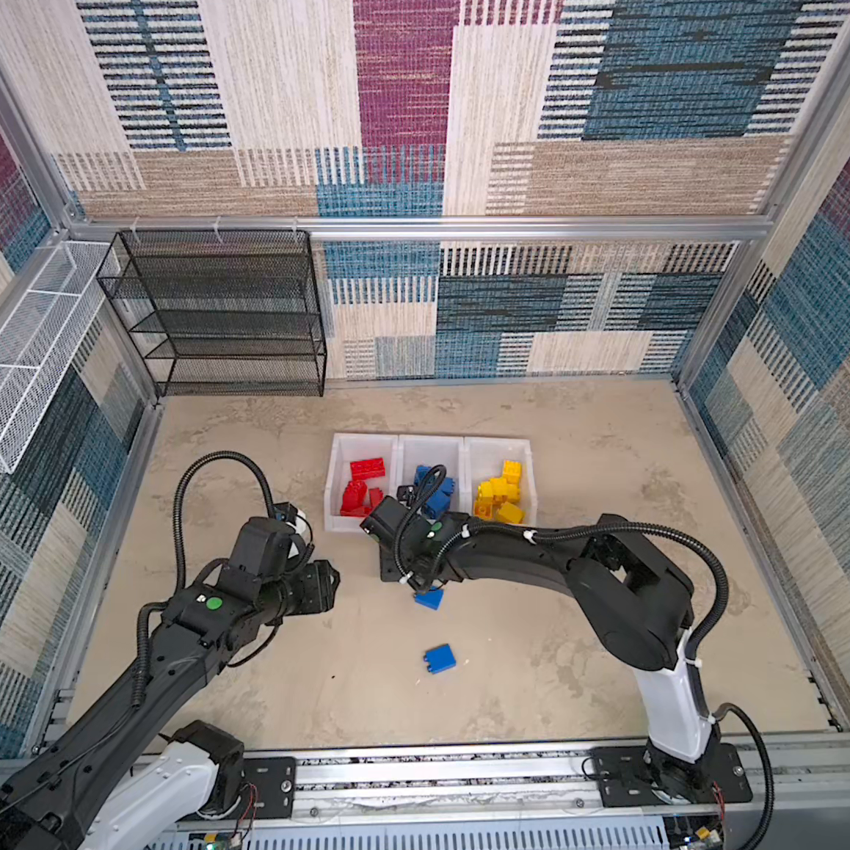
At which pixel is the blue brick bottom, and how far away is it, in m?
(438, 659), 0.852 m
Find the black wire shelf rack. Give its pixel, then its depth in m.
(211, 313), 1.118 m
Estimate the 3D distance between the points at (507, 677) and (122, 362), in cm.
95.3
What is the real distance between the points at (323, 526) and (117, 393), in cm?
53.6
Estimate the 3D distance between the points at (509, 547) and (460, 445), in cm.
43.1
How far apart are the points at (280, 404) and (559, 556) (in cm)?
79.2
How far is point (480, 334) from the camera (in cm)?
117.7
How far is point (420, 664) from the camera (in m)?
0.848
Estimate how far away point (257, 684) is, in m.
0.840
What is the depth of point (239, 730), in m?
0.799
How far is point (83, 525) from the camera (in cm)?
100.4
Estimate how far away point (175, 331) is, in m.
1.150
